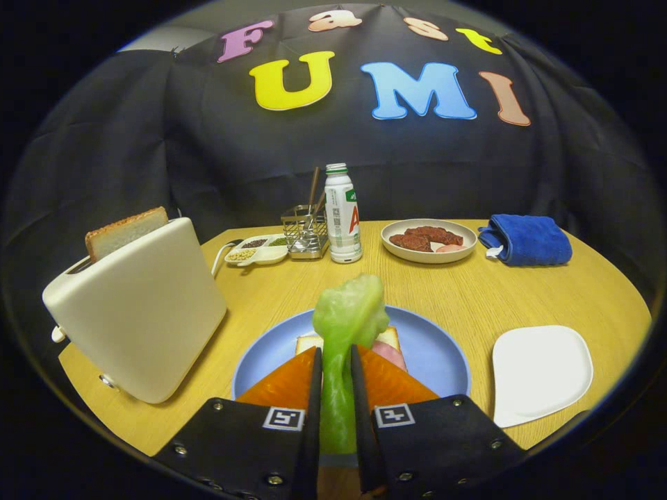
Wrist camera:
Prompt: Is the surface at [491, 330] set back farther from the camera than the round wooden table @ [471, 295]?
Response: No.

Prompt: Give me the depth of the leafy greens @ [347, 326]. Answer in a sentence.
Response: The camera sees the leafy greens @ [347, 326] at a depth of 151 mm.

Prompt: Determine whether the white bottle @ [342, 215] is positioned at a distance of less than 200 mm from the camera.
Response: No.

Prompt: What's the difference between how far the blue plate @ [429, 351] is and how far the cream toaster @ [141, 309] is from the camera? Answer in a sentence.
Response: The front-to-back separation from the cream toaster @ [141, 309] back to the blue plate @ [429, 351] is 48 mm.

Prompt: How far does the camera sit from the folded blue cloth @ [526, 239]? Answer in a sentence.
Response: Along the camera's viewing axis, the folded blue cloth @ [526, 239] is 314 mm out.

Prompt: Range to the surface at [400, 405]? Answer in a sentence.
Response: The picture puts the surface at [400, 405] at a depth of 64 mm.

